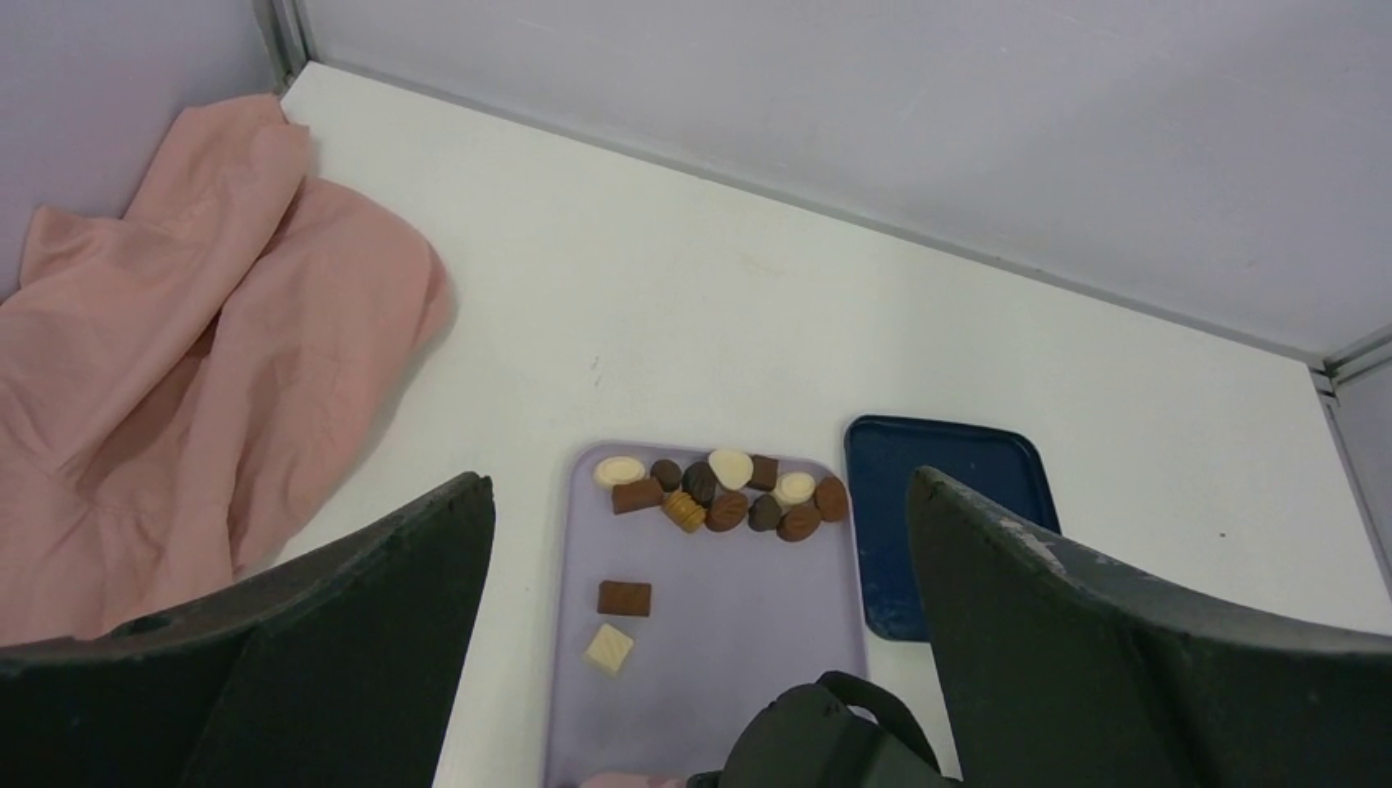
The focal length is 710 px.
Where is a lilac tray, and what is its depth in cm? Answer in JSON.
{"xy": [755, 624], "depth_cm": 50.2}
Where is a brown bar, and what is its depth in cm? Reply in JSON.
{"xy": [626, 598], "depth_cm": 47.6}
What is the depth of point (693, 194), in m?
0.69
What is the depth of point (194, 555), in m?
0.39
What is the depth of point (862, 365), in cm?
64.0
